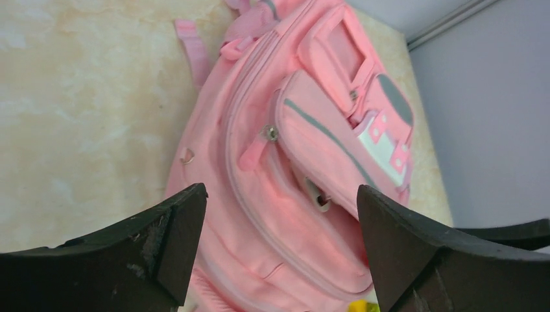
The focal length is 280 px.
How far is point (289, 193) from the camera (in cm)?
24.5
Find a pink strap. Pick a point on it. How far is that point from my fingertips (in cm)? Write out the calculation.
Where the fingertips would meet: pixel (279, 192), depth ≈ 14.9 cm
Pink strap: pixel (191, 39), depth ≈ 36.1 cm
Forward = object depth − fingertip depth = 36.1 − 14.9 = 21.2 cm
Right of the fingertips ≈ -11.4 cm
Down from the fingertips ≈ -17.0 cm
Straight-line distance = √(forward² + right² + down²) = √(21.2² + (-11.4)² + (-17.0)²) = 29.5 cm
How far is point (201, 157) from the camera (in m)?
0.225
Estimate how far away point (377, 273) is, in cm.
11.6
